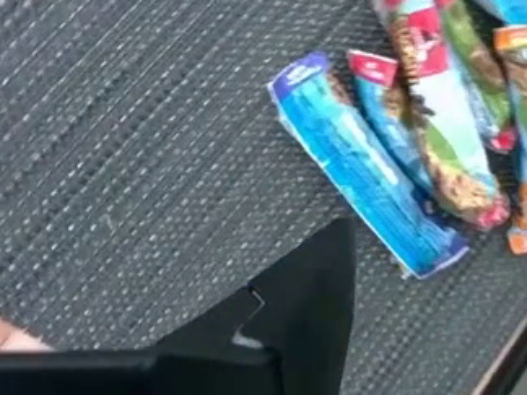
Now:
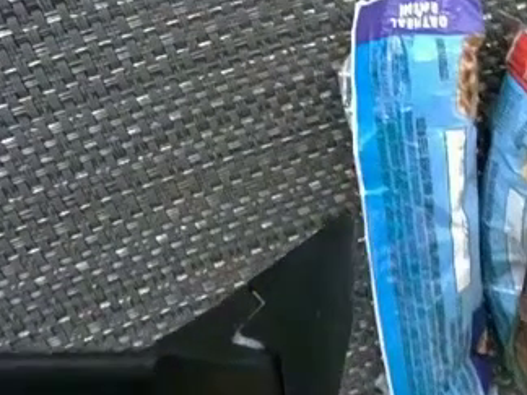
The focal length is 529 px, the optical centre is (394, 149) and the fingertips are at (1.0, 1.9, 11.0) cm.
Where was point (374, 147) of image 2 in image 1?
[313, 142]
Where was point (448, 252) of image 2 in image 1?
[377, 170]
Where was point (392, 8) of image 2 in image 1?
[285, 78]
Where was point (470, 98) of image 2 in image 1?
[342, 96]
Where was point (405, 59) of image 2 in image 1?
[304, 97]
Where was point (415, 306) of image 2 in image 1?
[377, 203]
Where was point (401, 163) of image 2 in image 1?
[329, 142]
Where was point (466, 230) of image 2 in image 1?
[379, 155]
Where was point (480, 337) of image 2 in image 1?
[425, 204]
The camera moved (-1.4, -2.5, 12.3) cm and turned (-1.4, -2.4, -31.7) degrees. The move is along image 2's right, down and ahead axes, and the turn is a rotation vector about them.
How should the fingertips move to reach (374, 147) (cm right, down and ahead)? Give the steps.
Match in image 1: (313, 142)
Lens distortion: small
Without the rotation = (313, 142) rotated by (1.4, 2.4, 31.7) degrees = (353, 94)
Shift in y = 94 - 147 = -53 px
Pixels from centre = 94 - 149 = -55 px
Depth = (focal length · move down - pixels from centre · move ahead) / shift = (529 · (-2.5) - (-55) · 12.3) / (-53) = (-1322.5 - (-676.5)) / (-53) = -646 / (-53) = 12.2 cm
Right of the camera = (x - centre x) · depth / focal length = (374 - 394) · 12.2 / 529 = -0.5 cm
Down from the camera = (y - centre y) · depth / focal length = (147 - 149) · 12.2 / 529 = 0.0 cm
Offset = (right, down, depth) - fingertips = (-0.5, 0.0, 12.2) - (1.0, 1.9, 11.0) = (-1.5, -1.9, 1.2) cm
Between the fingers? no
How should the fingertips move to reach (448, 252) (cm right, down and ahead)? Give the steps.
Match in image 1: (377, 170)
Lens distortion: small
Without the rotation = (377, 170) rotated by (1.4, 2.4, 31.7) degrees = (393, 152)
Shift in y = 152 - 252 = -100 px
Pixels from centre = 152 - 149 = 3 px
Depth = (focal length · move down - pixels from centre · move ahead) / shift = (529 · (-2.5) - 3 · 12.3) / (-100) = (-1322.5 - 36.9) / (-100) = -1359.4 / (-100) = 13.6 cm
Right of the camera = (x - centre x) · depth / focal length = (448 - 394) · 13.6 / 529 = 1.4 cm
Down from the camera = (y - centre y) · depth / focal length = (252 - 149) · 13.6 / 529 = 2.6 cm
Offset = (right, down, depth) - fingertips = (1.4, 2.6, 13.6) - (1.0, 1.9, 11.0) = (0.4, 0.7, 2.6) cm
Between the fingers? no
